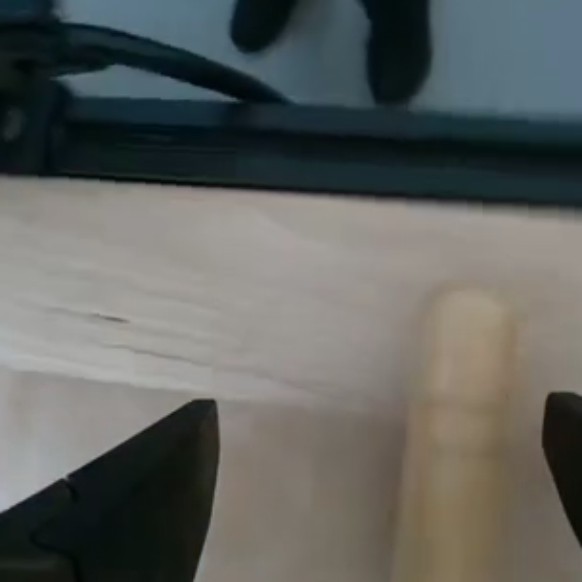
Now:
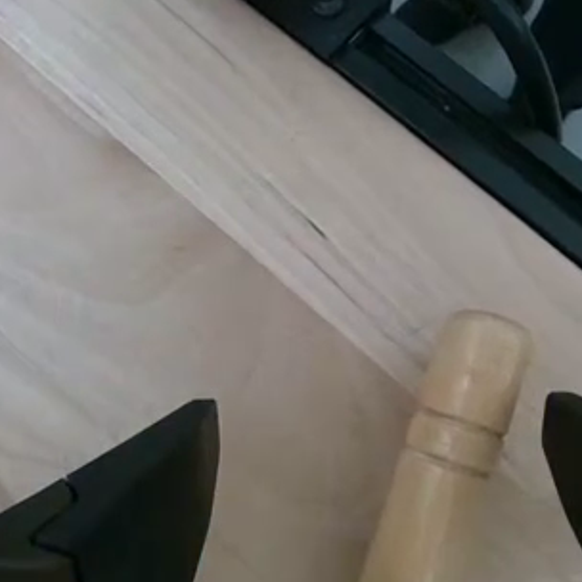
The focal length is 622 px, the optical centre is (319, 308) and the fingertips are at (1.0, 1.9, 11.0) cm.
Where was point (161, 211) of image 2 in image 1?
out of view
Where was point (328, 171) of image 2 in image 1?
[99, 263]
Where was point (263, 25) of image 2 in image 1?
out of view
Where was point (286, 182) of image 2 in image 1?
[70, 298]
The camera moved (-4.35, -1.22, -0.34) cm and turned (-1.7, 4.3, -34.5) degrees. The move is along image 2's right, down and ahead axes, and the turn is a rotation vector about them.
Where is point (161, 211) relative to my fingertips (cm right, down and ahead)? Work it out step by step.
Match in image 1: out of view, so can't triangulate
Depth by eye ≈ 13.0 cm
Right of the camera = (x - centre x) · depth / focal length = (161 - 319) · 13.0 / 622 = -3.3 cm
Down from the camera = (y - centre y) · depth / focal length = (211 - 308) · 13.0 / 622 = -2.0 cm
From the fingertips = (right, down, depth) - fingertips = (-3.3, -2.0, 13.0) - (1.0, 1.9, 11.0) = (-4.3, -3.9, 2.0) cm
Would closing now pinch that exact spot? no
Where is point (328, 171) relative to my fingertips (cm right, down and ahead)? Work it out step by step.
Match in image 1: (99, 263)
Lens distortion: small
Without the rotation = (99, 263) rotated by (1.7, -4.3, 34.5) degrees = (119, 109)
Parallax in x = 119 - 328 = -209 px
Pixels from centre = 119 - 319 = -200 px
Depth = (focal length · move right - pixels from centre · move ahead) / parallax = (622 · (-4.35) - (-200) · (-0.34)) / (-209) = (-2705.7 - 68) / (-209) = -2773.7 / (-209) = 13.3 cm
Right of the camera = (x - centre x) · depth / focal length = (328 - 319) · 13.3 / 622 = 0.2 cm
Down from the camera = (y - centre y) · depth / focal length = (171 - 308) · 13.3 / 622 = -2.9 cm
From the fingertips = (right, down, depth) - fingertips = (0.2, -2.9, 13.3) - (1.0, 1.9, 11.0) = (-0.8, -4.8, 2.3) cm
Would closing now pinch that exact spot? no
